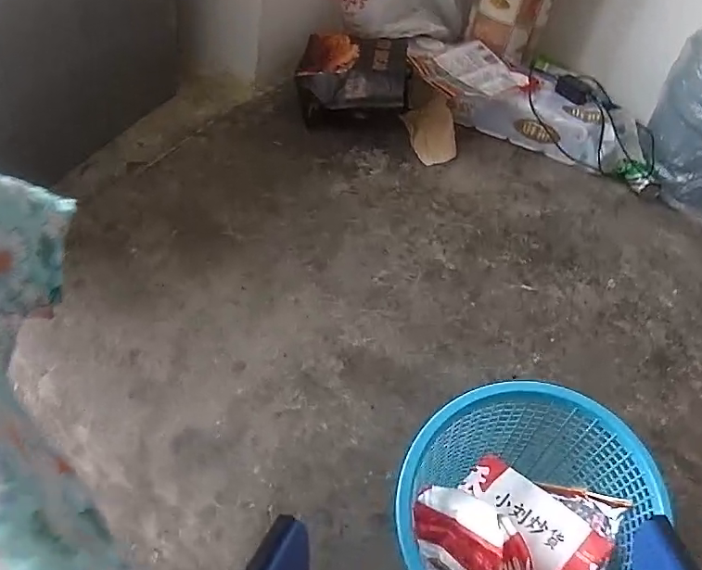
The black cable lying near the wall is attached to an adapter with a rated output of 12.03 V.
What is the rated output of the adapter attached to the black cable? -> The rated output of the adapter is 12.03 V.
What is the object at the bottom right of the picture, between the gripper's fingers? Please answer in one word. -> Basket
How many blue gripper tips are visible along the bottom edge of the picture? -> There are two blue gripper tips visible along the bottom edge.
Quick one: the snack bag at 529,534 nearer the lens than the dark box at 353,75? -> yes
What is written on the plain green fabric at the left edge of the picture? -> The fabric at the left edge is not plain, as it bears a floral pattern, and no writing is visible on it.
